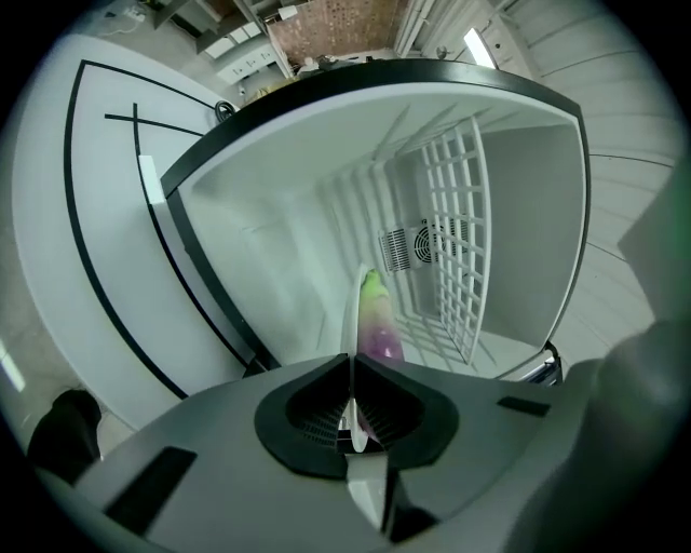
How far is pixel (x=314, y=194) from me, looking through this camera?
about 0.276 metres
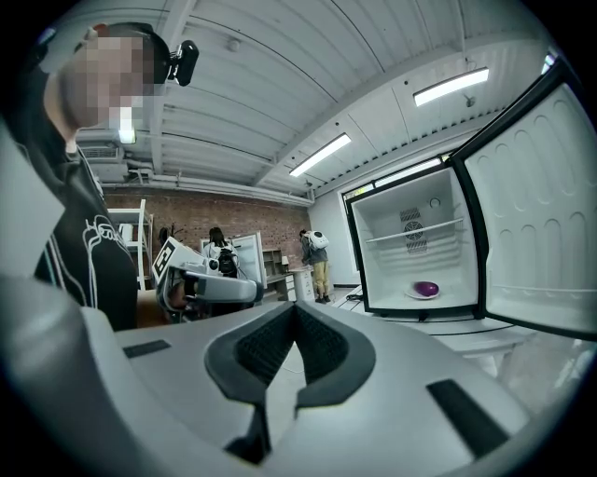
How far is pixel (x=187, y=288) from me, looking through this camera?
about 0.150 metres
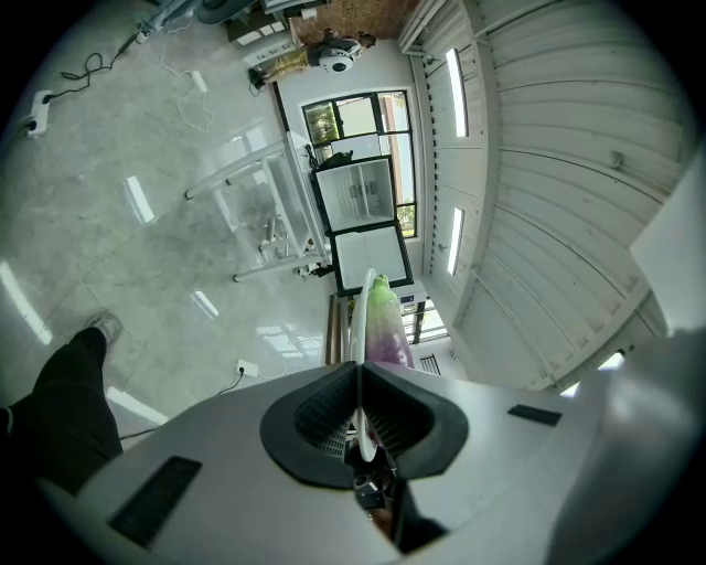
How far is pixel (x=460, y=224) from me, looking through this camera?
about 2.186 metres
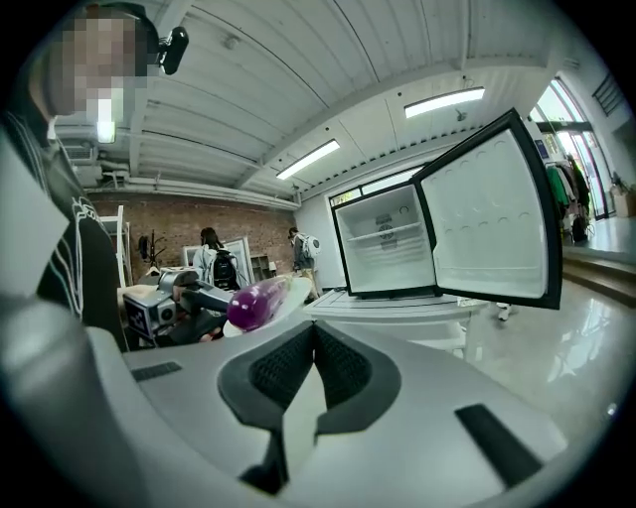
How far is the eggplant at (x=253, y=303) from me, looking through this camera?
about 0.151 metres
